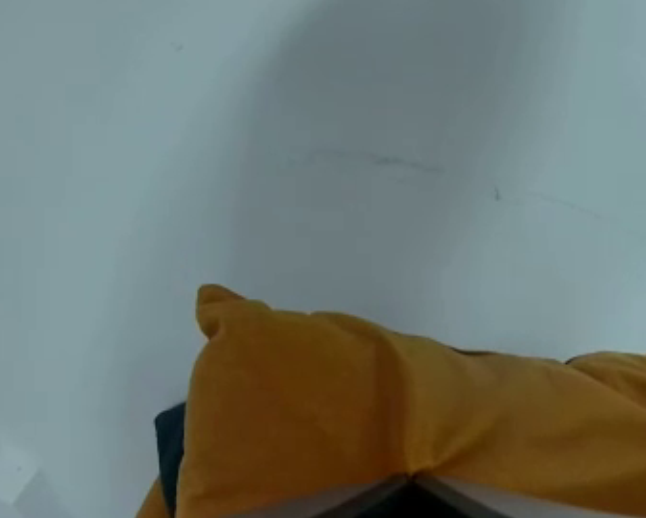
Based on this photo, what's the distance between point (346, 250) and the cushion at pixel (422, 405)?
22.2 cm or so.
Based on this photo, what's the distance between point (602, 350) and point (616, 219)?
21.9 cm or so.
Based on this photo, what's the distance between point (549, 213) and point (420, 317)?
21.0 cm or so.
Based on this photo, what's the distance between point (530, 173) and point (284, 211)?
28.1 cm or so.
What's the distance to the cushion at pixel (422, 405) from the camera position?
I'd say 11.2 cm.
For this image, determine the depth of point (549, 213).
29.0 cm, roughly.
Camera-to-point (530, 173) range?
I'd say 28.5 cm.
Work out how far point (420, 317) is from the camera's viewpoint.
Somewhere near 32.7 cm.
